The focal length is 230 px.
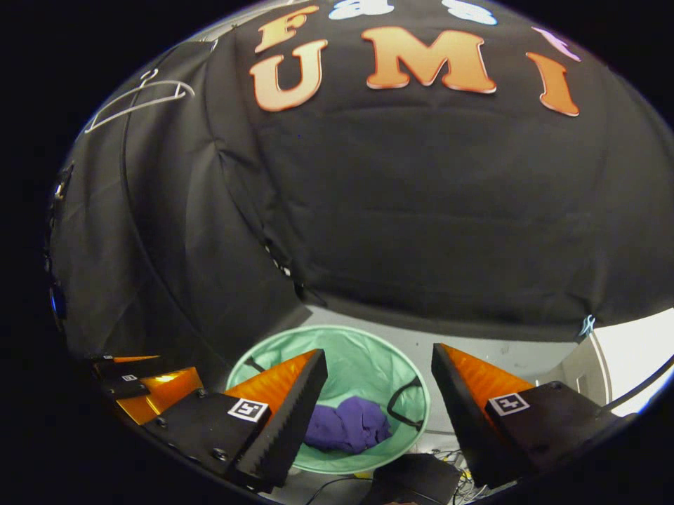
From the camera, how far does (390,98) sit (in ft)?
1.609

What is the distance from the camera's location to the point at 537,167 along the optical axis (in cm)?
41.1

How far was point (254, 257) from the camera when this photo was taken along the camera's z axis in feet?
3.065

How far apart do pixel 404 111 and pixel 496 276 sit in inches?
28.07

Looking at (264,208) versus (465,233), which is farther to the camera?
(264,208)

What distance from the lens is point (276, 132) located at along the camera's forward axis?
0.689 metres

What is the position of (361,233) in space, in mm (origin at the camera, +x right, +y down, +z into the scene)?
(89, -79, 796)

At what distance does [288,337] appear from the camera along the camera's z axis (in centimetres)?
45.6

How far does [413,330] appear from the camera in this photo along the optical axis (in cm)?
102.0

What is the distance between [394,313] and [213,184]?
1.033m

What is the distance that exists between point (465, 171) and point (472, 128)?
0.156 metres

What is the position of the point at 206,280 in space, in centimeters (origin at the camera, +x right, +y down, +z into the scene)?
(-53.3, 12.0, 79.2)

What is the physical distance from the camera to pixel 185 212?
71.4cm

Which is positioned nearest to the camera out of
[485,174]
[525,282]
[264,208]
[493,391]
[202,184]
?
[493,391]

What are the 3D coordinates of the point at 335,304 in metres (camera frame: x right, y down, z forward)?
(-0.014, 0.304, 1.124)

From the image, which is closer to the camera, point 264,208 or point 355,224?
point 355,224

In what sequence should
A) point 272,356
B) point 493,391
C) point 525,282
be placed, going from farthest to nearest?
1. point 525,282
2. point 272,356
3. point 493,391

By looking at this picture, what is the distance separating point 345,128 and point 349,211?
322 mm

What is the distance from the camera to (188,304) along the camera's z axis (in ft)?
2.390

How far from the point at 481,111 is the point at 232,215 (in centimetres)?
97.8

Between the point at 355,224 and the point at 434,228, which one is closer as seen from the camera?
the point at 434,228

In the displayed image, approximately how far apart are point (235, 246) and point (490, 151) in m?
0.989

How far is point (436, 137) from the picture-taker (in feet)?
1.677
